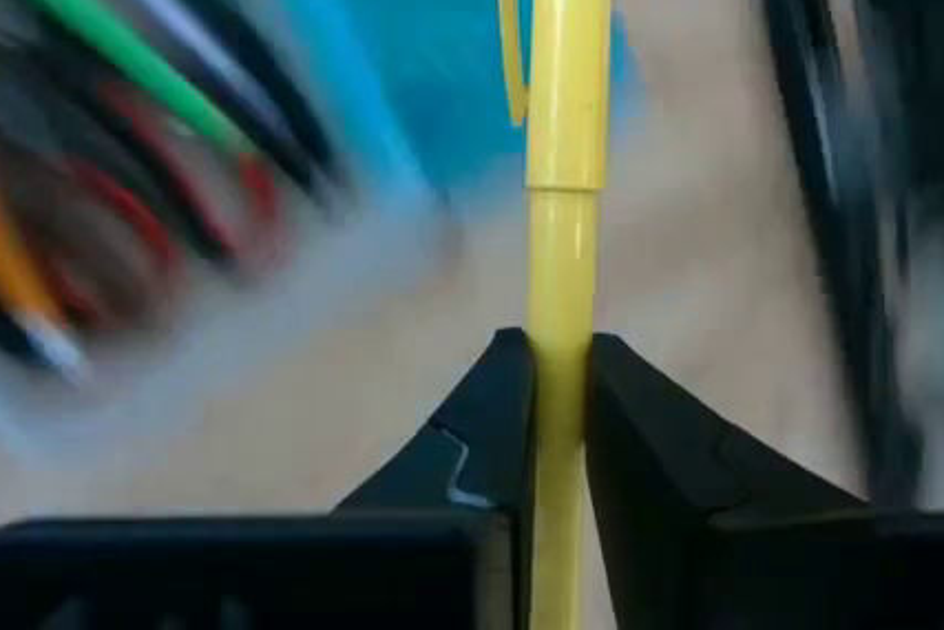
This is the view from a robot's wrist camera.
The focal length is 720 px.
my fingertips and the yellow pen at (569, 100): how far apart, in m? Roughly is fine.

0.04 m away.

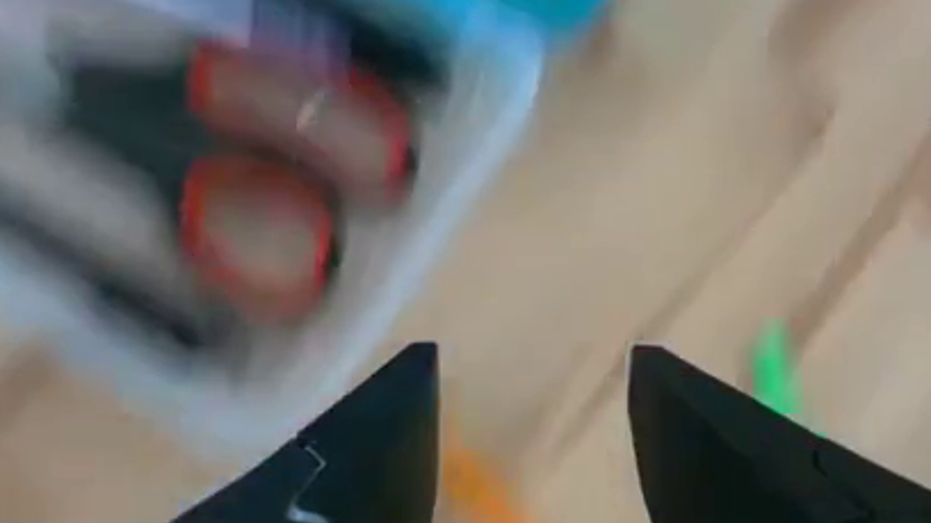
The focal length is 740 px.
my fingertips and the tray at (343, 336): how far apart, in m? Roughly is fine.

0.12 m away.

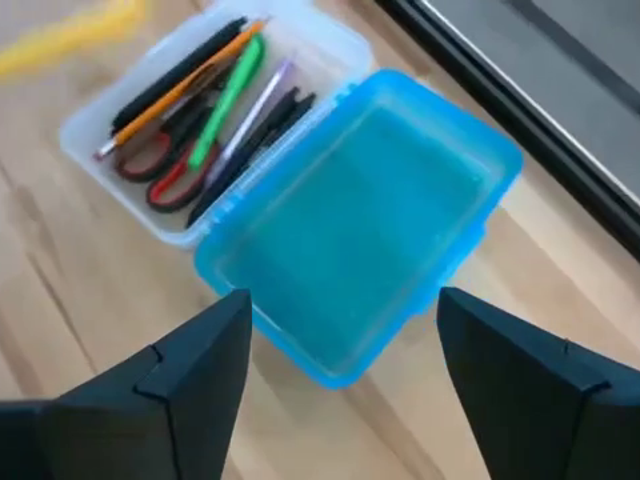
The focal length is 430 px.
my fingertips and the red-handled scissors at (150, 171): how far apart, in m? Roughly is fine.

0.26 m away.

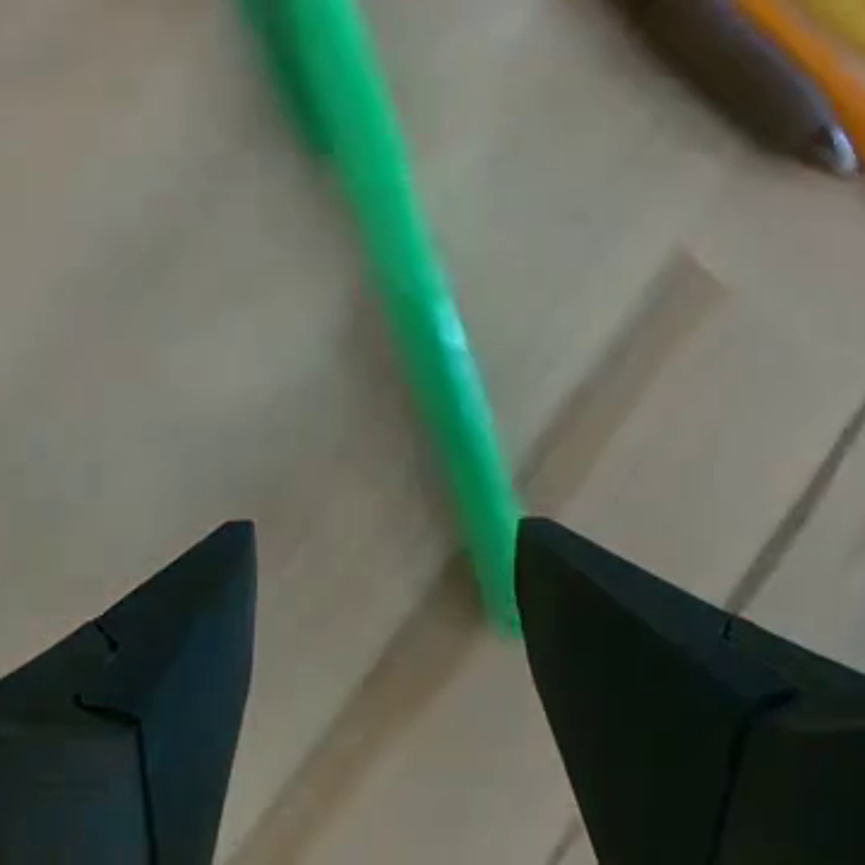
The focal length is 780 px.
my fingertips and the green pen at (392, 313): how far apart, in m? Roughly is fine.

0.04 m away.

